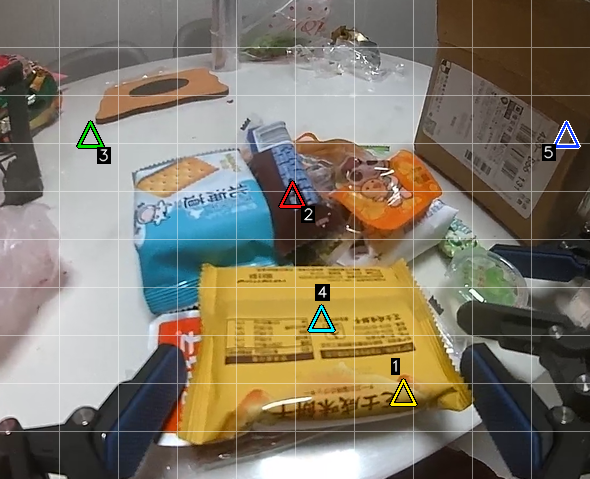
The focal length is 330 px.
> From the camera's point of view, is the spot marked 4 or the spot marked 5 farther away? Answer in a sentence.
The more distant is the spot marked 5.
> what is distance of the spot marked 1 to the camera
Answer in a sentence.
I'd say 9.3 centimetres.
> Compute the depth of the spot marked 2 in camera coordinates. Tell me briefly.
Roughly 15.5 centimetres from the viewpoint.
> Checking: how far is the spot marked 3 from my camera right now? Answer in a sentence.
The spot marked 3 sits about 33.2 centimetres away.
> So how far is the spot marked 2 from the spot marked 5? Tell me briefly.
18.0 centimetres
